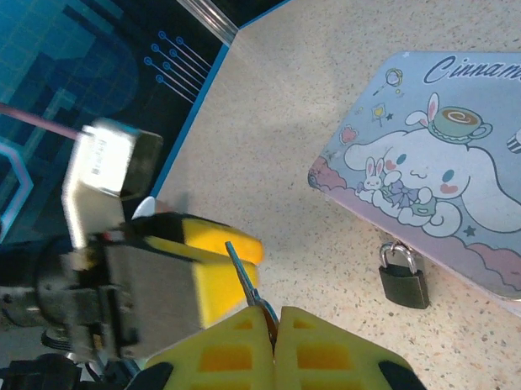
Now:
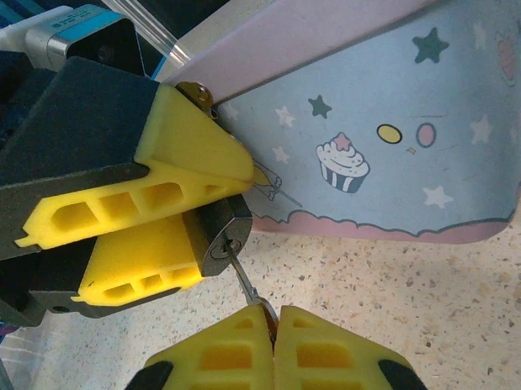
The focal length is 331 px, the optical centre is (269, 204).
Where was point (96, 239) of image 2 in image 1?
hidden
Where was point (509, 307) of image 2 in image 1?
out of view
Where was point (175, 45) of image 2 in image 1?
[236, 37]
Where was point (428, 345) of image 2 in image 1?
[498, 389]
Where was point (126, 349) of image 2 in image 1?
hidden
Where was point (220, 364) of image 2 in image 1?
on the gripper
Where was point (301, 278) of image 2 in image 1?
[390, 314]
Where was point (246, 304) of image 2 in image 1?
[341, 325]
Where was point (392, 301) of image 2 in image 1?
[469, 349]
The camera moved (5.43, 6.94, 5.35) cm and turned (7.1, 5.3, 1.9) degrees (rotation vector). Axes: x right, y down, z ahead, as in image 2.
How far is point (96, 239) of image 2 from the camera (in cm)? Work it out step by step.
Same point in image 1: hidden, so can't triangulate
Depth ≈ 11.5 cm
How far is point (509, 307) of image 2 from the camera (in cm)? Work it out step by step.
Same point in image 1: out of view, so can't triangulate
Depth ≈ 12.3 cm
